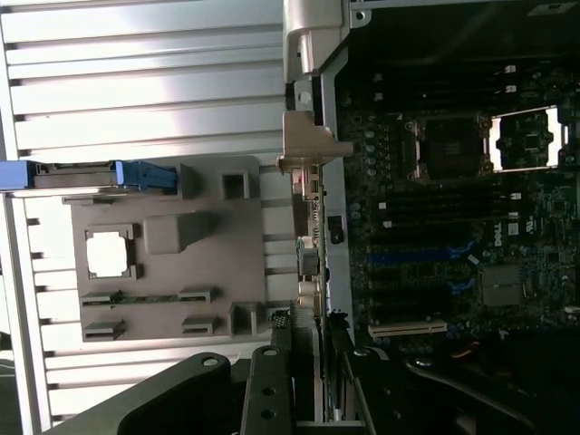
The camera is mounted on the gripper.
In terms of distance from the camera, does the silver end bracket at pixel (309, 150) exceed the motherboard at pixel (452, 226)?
no
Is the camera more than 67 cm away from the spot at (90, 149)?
no
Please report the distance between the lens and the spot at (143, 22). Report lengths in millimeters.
It's 402 mm away.
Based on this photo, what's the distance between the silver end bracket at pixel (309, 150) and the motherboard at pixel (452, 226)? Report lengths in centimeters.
Just about 32.4 cm.
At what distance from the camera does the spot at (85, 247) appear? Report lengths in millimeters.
408 mm.
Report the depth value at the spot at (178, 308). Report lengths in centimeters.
The spot at (178, 308) sits about 41.6 cm away.
